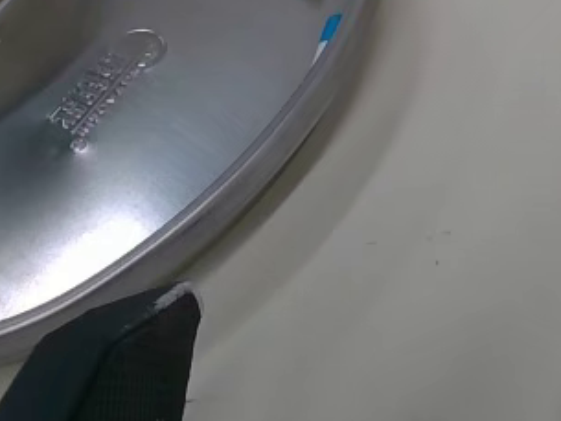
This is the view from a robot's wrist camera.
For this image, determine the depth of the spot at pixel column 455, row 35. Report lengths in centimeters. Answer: 19.4
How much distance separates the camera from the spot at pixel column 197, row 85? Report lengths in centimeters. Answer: 20.2
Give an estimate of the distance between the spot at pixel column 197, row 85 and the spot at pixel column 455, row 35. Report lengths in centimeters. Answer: 7.1
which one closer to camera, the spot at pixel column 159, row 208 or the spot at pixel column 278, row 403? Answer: spot at pixel column 278, row 403
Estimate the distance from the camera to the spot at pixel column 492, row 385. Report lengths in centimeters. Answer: 14.2
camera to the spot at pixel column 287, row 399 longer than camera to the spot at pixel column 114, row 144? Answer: no
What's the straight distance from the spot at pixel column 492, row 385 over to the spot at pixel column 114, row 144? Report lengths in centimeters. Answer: 11.3
